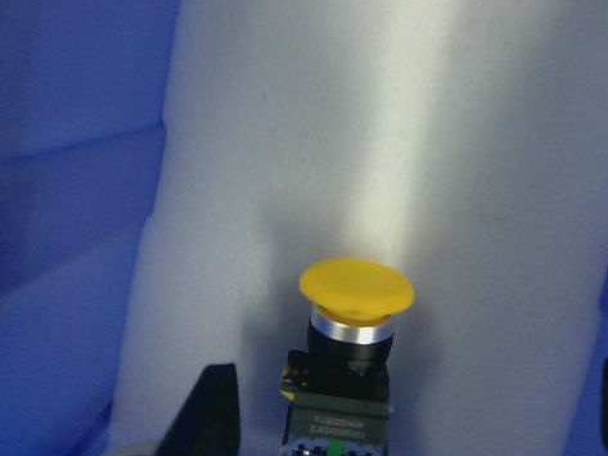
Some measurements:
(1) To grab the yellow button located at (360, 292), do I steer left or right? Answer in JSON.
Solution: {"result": "left"}
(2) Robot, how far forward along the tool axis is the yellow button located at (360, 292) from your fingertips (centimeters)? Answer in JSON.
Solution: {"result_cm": 4.1}
